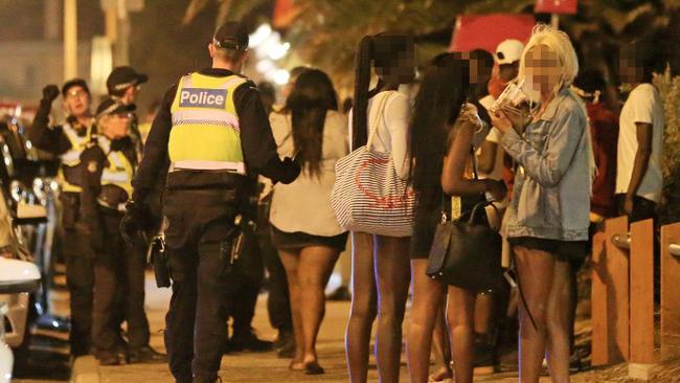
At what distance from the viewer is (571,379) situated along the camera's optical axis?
744 inches

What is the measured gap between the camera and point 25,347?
68.4 ft

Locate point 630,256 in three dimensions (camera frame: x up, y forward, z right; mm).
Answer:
(-382, 18453, 1698)

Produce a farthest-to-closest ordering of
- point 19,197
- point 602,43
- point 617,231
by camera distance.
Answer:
point 602,43 > point 19,197 > point 617,231

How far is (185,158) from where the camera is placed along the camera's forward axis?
53.0ft

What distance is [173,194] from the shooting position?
1625 centimetres

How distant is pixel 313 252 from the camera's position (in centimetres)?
1958

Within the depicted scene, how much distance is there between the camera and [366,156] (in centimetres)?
1590

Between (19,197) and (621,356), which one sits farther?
(19,197)

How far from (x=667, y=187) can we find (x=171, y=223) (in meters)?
4.96

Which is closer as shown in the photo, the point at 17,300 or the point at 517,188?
the point at 517,188

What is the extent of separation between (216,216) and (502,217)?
3095 millimetres

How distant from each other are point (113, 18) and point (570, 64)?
43.8 m

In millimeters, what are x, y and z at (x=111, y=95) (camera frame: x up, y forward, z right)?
(669, 22047, -1597)

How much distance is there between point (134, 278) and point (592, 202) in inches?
135

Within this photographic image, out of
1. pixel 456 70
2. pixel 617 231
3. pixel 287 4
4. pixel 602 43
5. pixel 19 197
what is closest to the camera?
pixel 456 70

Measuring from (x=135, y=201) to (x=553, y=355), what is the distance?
2.54 meters

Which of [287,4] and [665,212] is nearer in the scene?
[665,212]

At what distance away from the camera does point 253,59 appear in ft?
192

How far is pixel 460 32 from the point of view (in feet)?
93.5

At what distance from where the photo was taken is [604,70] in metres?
31.2

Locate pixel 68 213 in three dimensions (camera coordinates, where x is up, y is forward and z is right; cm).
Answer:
(-16, 2194, -189)

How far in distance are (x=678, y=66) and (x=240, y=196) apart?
1168cm
